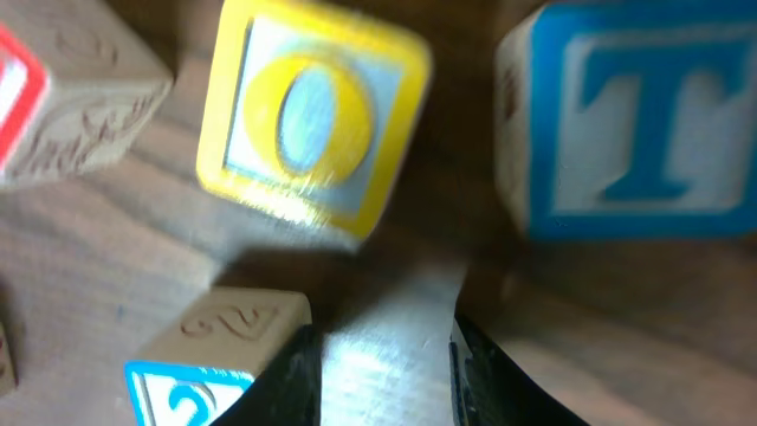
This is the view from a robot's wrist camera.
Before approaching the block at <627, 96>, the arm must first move 3.2 centimeters right and 6.4 centimeters up.
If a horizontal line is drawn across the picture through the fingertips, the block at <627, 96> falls above it.
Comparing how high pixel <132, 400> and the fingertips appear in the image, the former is lower.
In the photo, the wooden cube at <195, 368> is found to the left of the gripper.
